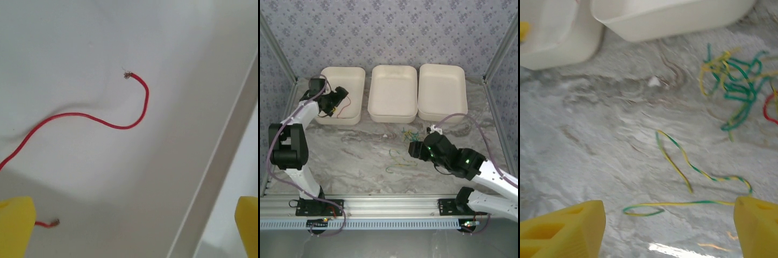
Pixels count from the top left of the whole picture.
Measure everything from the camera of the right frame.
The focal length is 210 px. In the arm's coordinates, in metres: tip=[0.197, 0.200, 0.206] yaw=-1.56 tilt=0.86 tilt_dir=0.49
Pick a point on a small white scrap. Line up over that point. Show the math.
Small white scrap: pixel (653, 81)
Spot straight below the gripper: (743, 197)
Offset right in the image ≈ -0.117 m
Offset up in the image ≈ 0.184 m
Image right, in the arm's axes = (cos(yaw), sin(yaw)) = (cos(-1.56), sin(-1.56)) = (0.011, -1.000)
Image up, in the arm's axes = (-sin(yaw), cos(yaw)) = (1.000, 0.011)
Move = offset right * image right + offset up * image up = -0.117 * (0.011, -1.000) + 0.184 * (1.000, 0.011) = (0.183, 0.119) m
Goal = tip + move = (0.197, 0.200) + (0.183, 0.119) = (0.380, 0.319) m
Length of the move = sqrt(0.183^2 + 0.119^2) = 0.218 m
Lined up to begin with (within 0.02 m)? 0.218 >= 0.02, so no
